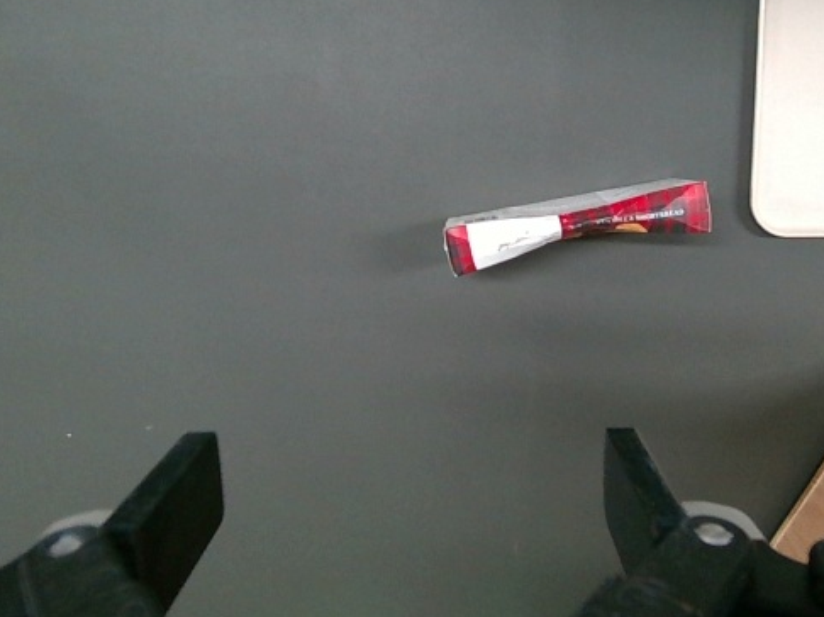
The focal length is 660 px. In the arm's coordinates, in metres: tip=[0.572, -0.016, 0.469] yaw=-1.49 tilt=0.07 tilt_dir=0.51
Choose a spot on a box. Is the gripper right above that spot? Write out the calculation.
Box: pixel (579, 226)
Spot straight below the gripper: (452, 244)
Offset right in the image: about 0.099 m
Offset up in the image: about 0.015 m
Image right, in the arm's axes = (cos(yaw), sin(yaw)) = (cos(-1.49), sin(-1.49)) = (0.081, -0.997)
Image up, in the arm's axes = (-sin(yaw), cos(yaw)) = (0.997, 0.081)
Move = offset right * image right + offset up * image up = 0.099 * (0.081, -0.997) + 0.015 * (0.997, 0.081) = (0.023, -0.097) m
Goal = tip + move = (0.572, -0.016) + (0.023, -0.097) = (0.595, -0.113) m
Length of the move = sqrt(0.023^2 + (-0.097)^2) = 0.100 m
Lined up (within 0.02 m)? 0.100 >= 0.02, so no
